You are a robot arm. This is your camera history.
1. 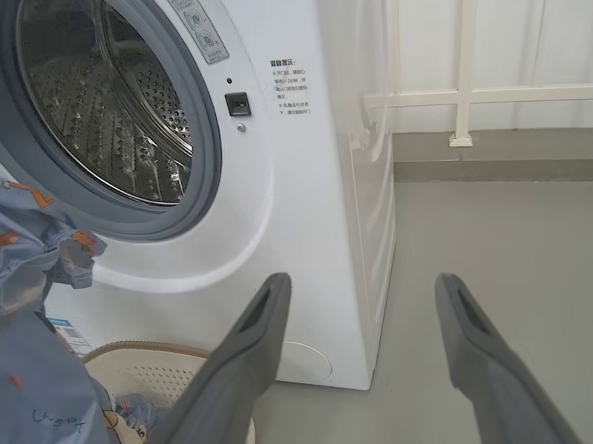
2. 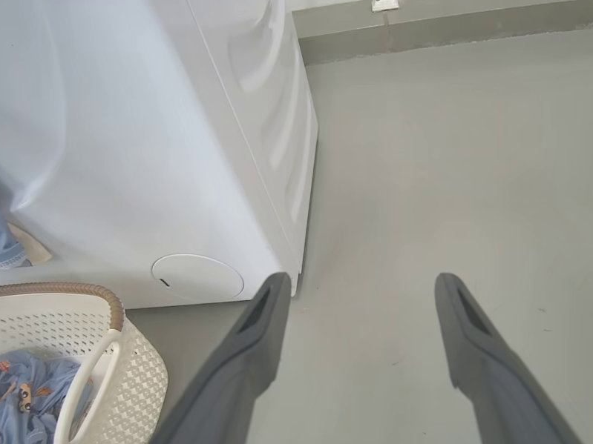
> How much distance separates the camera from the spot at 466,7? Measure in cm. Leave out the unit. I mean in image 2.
86.5
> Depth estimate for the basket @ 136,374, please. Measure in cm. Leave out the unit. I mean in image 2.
38.4
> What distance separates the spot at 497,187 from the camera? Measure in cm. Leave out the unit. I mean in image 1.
97.8
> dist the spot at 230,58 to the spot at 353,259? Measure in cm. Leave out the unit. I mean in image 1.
22.9
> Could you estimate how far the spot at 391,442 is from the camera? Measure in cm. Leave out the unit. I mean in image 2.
34.1
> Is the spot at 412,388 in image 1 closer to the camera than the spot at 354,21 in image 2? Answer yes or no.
yes
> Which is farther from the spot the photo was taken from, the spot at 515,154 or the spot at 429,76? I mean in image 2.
spot at 429,76
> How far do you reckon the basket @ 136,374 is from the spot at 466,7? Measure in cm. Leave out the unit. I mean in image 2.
102.2
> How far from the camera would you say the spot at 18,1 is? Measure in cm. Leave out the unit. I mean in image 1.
44.1
